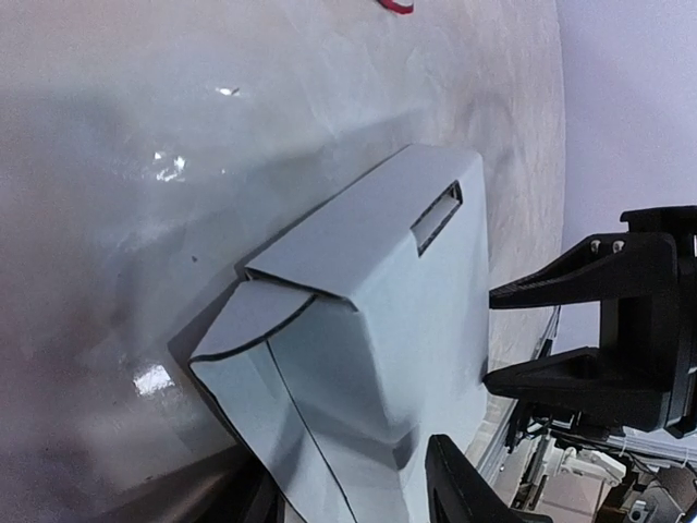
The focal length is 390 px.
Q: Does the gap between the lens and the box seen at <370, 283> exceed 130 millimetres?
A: no
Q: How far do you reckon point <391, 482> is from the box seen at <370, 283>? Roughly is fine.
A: My estimate is 61 millimetres.
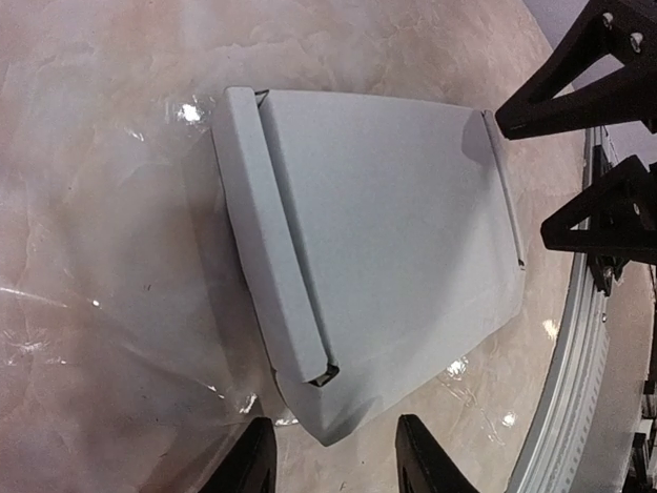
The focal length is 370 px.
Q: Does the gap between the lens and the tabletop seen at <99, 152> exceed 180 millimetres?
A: no
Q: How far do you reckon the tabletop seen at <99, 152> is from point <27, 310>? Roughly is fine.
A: My estimate is 49 millimetres.
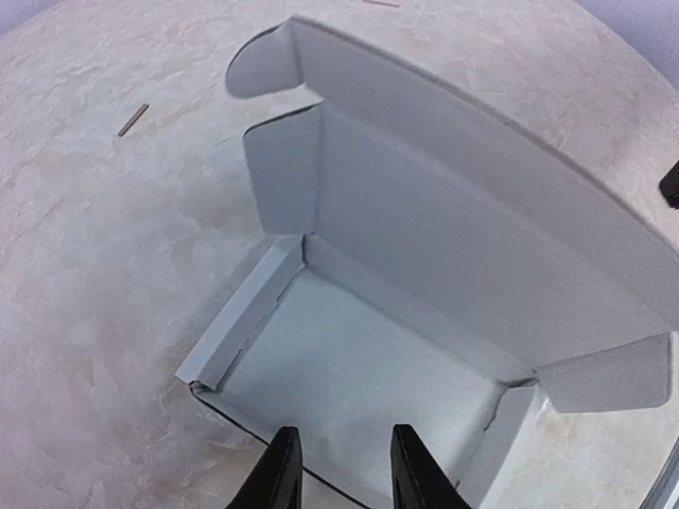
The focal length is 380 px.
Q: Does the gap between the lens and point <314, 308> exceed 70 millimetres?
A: yes
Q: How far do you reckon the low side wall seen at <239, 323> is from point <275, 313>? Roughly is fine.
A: My estimate is 27 millimetres.
